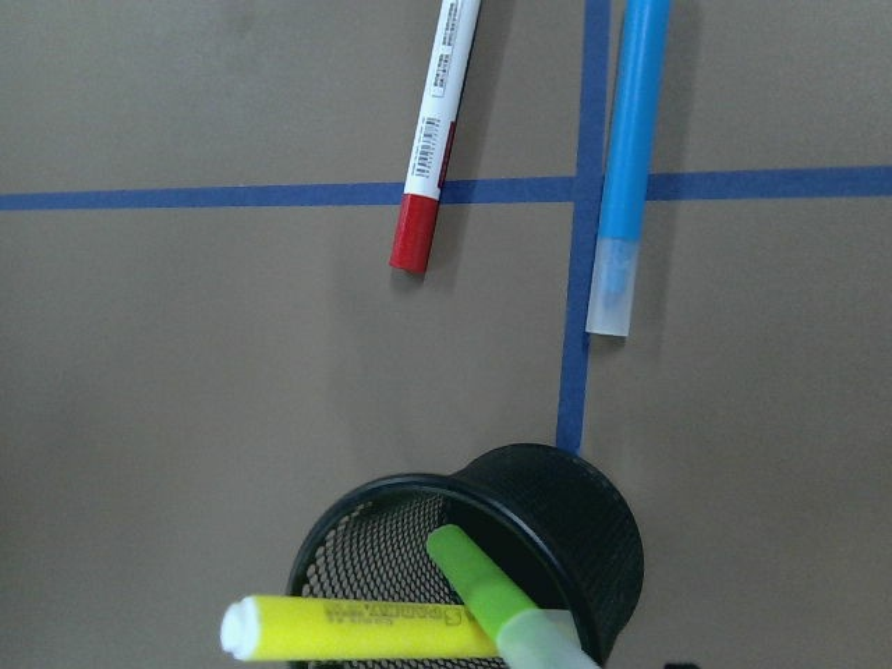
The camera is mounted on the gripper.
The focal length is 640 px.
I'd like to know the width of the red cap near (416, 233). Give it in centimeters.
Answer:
1.5 centimeters.
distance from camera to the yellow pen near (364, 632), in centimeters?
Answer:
16.1 centimeters.
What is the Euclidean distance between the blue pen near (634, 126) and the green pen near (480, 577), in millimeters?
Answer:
162 millimeters.
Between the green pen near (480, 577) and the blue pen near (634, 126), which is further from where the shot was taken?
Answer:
The blue pen.
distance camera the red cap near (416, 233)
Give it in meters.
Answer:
0.267 meters.
